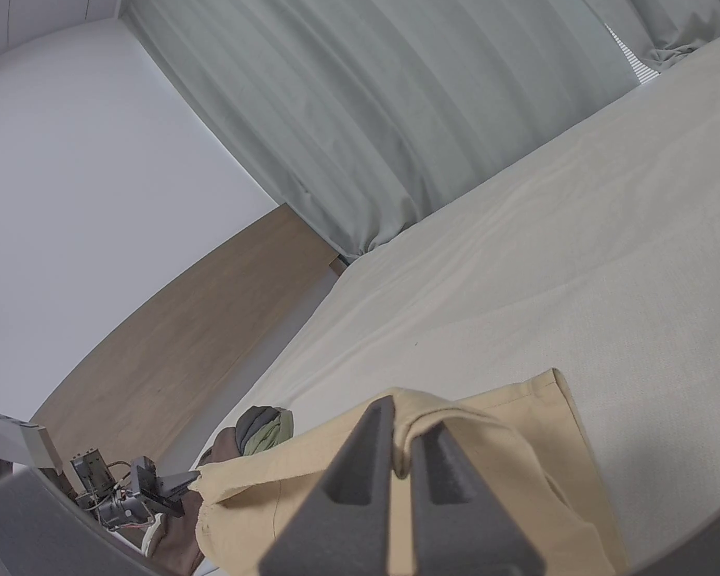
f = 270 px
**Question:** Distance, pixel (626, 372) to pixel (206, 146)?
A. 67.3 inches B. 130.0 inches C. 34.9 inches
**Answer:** A.

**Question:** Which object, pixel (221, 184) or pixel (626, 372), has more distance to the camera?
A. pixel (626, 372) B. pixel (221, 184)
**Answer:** B.

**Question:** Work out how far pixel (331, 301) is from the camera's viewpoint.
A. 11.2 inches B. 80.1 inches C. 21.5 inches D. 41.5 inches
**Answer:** D.

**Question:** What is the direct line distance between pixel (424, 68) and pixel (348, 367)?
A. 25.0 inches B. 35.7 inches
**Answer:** B.

